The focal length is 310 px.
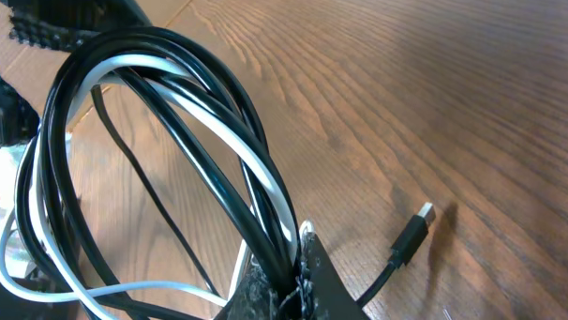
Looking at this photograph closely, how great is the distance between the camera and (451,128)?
0.218 meters

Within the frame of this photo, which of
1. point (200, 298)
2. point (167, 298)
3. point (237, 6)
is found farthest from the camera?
point (237, 6)

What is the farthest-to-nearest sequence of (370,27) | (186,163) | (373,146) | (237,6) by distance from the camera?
(237,6) > (186,163) > (370,27) > (373,146)

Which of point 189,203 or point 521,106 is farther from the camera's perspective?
point 189,203

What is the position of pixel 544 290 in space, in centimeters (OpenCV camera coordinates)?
(12.9, 6.5, 15.1)

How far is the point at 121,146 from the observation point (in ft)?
1.731

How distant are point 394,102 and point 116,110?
0.629 m

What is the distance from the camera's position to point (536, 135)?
0.185m

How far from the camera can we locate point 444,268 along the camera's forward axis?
17.9cm

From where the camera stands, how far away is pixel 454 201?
194 millimetres

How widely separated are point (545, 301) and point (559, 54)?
6.22 inches

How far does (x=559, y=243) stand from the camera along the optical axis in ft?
0.511

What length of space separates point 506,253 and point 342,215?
0.103 m

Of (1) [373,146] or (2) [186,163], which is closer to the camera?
(1) [373,146]

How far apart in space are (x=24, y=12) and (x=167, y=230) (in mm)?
263

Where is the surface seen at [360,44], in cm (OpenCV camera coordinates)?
(8.0, -12.1, 31.7)

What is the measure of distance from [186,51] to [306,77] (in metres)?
0.268

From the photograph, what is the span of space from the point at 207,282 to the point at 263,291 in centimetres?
24.0

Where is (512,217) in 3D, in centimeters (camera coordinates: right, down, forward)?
(13.0, 3.3, 17.2)

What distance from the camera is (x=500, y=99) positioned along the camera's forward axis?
20.7cm

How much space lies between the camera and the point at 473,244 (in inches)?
6.95

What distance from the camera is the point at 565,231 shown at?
0.514 ft

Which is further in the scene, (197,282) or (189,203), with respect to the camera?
(189,203)
